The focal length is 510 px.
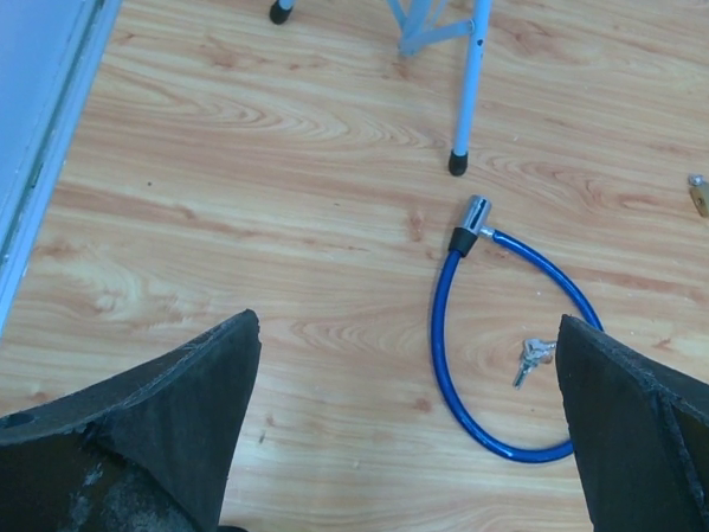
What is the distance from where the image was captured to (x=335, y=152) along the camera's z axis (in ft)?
1.69

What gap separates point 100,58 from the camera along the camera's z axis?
51.6 cm

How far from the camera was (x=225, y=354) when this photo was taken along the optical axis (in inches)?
4.88

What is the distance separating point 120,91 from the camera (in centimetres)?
50.7

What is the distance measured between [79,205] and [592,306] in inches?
19.22

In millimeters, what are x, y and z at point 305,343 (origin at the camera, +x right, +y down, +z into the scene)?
(-41, 67, 456)

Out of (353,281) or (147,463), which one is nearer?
(147,463)

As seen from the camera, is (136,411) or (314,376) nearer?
(136,411)

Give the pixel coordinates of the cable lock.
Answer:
(436, 332)

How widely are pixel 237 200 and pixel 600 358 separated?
1.379ft

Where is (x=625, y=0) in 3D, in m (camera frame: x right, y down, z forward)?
(0.354, -0.348, 0.629)

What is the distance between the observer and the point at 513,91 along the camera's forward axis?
56.4cm

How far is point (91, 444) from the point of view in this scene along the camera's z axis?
0.07 meters

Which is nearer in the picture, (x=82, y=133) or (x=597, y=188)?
(x=82, y=133)

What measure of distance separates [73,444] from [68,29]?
0.57 metres

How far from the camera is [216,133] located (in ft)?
1.66

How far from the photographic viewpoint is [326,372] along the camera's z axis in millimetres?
451

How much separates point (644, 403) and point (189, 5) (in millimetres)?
587
